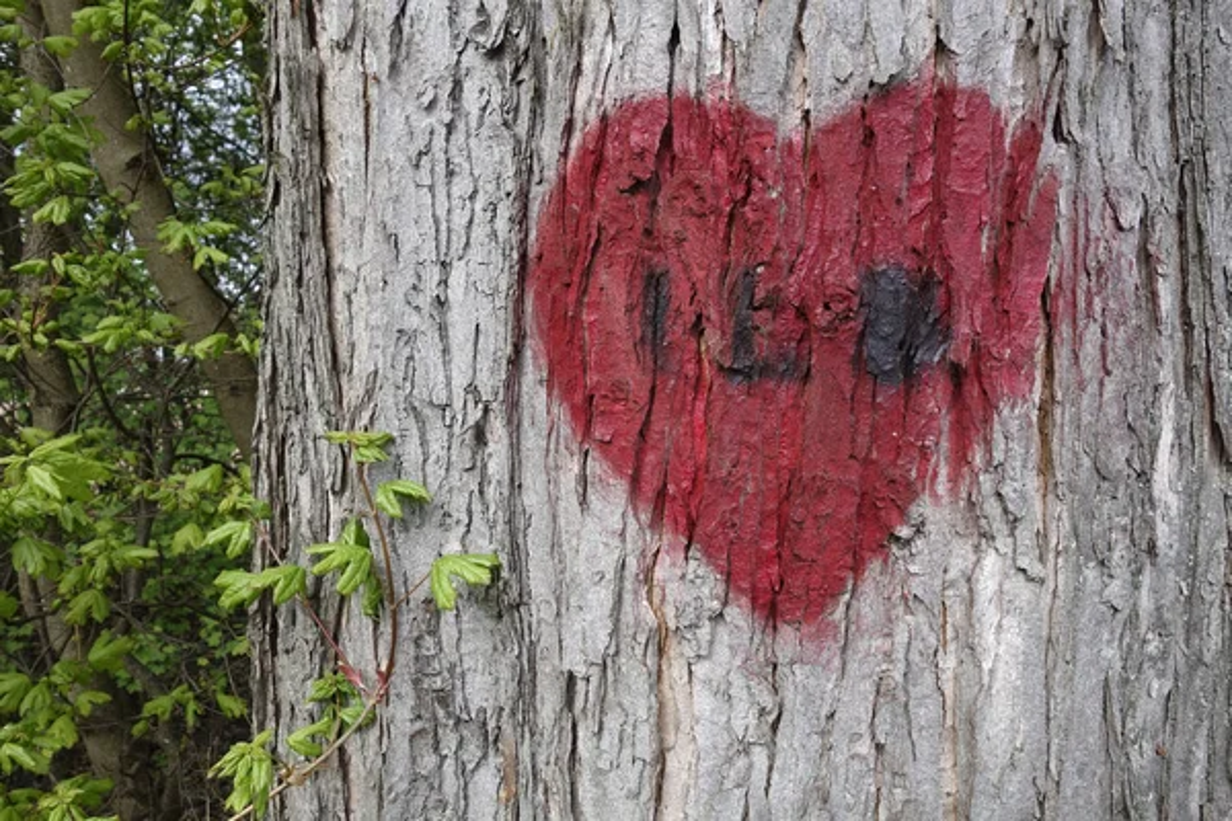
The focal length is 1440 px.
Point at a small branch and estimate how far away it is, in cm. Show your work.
Pixel: (387, 569)
Edge pixels: (354, 446), (393, 674)
Apparent size = √((393 - 354)² + (674 - 446)²) = 231 px
Physical size ≈ 14.0 cm
Depth = focal length × physical size / apparent size = 1440 × 14.0 / 231 = 87.3 cm
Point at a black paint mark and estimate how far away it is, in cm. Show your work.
Pixel: (900, 323)
Edge pixels: (898, 265), (900, 382)
Apparent size = √((900 - 898)² + (382 - 265)²) = 117 px
Physical size ≈ 6.3 cm
Depth = focal length × physical size / apparent size = 1440 × 6.3 / 117 = 77.5 cm
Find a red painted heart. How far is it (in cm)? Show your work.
Pixel: (791, 319)
Edge pixels: (594, 450), (1037, 150)
Apparent size = √((1037 - 594)² + (450 - 150)²) = 535 px
Physical size ≈ 29.0 cm
Depth = focal length × physical size / apparent size = 1440 × 29.0 / 535 = 78.1 cm
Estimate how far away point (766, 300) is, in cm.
77.2
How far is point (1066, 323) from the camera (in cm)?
79.4
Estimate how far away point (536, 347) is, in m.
0.84
